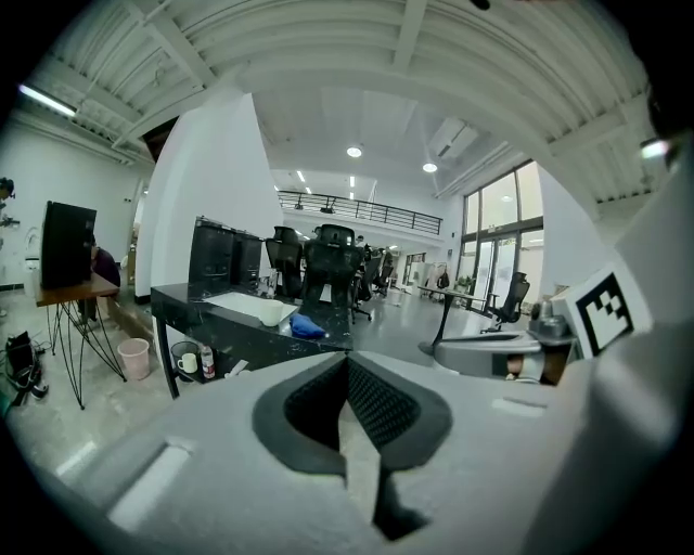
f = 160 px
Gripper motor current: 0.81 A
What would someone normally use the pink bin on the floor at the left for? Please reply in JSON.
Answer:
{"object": "pink bin", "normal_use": "holding rubbish until it is emptied"}
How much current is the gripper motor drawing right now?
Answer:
The gripper motor is drawing 0.81 A.
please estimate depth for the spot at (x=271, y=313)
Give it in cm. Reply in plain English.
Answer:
The estimated depth of the spot at (x=271, y=313) from the camera is 53 cm.
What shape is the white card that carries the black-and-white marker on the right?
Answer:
Roughly square
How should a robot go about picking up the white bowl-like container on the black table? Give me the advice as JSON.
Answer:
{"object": "white bowl-like container", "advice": ["grip it gently by the rim or sides", "keep it upright in case something is inside", "avoid knocking the blue item beside it"]}
